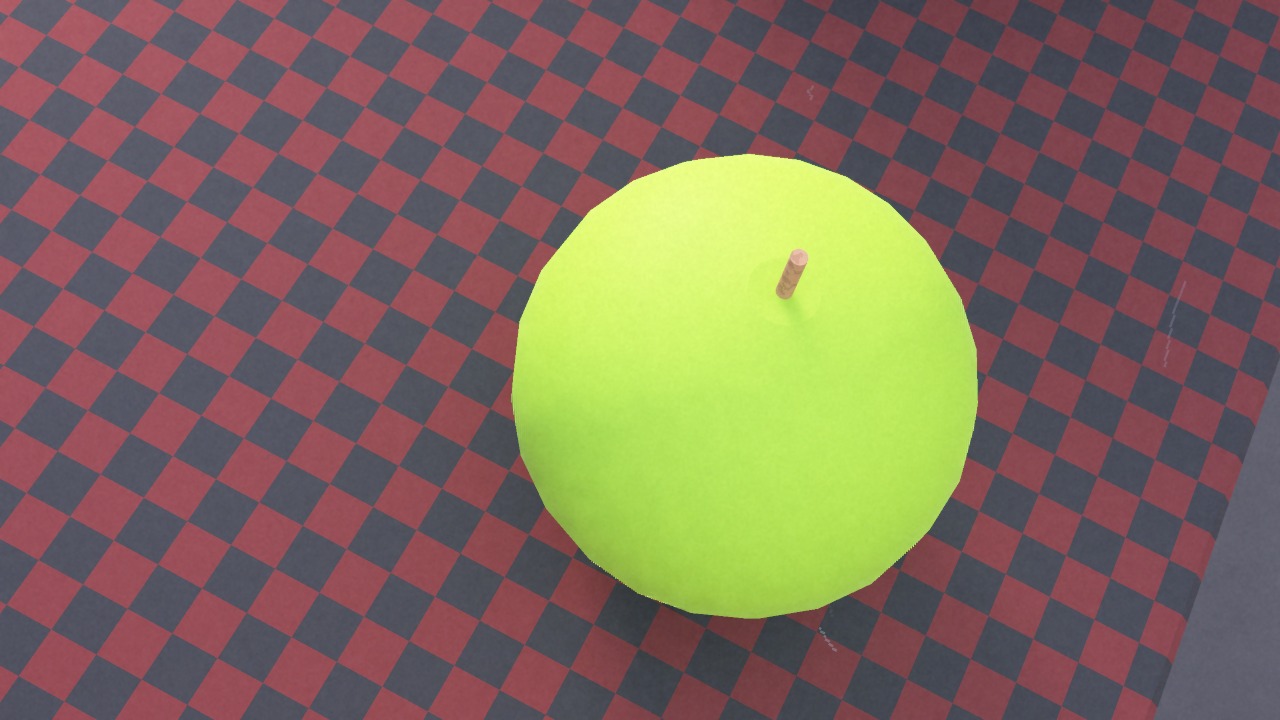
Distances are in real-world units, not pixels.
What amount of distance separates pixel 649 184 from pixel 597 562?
5.8 centimetres

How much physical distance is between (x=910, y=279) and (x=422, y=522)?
9.6cm

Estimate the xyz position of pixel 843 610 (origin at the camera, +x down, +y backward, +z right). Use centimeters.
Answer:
(4.3, -26.3, 3.5)

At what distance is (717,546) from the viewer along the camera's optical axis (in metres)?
0.213

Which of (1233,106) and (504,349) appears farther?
(1233,106)

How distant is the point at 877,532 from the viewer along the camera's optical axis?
21.7cm

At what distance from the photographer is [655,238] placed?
21.7 cm

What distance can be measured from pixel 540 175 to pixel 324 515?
7.8 centimetres

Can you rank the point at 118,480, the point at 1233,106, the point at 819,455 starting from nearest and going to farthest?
the point at 819,455
the point at 118,480
the point at 1233,106

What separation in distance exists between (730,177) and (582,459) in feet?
0.154

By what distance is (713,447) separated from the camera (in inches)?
8.13

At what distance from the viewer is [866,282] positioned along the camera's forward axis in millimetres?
214

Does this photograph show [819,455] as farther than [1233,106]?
No

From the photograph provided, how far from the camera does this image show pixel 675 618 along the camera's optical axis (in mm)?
259

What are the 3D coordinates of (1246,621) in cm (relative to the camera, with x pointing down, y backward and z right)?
(18.3, -106.4, 42.5)

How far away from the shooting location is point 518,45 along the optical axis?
0.994 feet

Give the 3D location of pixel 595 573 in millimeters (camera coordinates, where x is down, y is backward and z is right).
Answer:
(37, -261, -8)

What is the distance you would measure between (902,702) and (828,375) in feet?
0.253

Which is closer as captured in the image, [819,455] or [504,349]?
[819,455]

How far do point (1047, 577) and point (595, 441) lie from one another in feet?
0.329

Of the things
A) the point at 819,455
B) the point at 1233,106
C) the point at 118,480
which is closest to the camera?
the point at 819,455

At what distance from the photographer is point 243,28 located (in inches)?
11.70

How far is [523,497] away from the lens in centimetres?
26.5
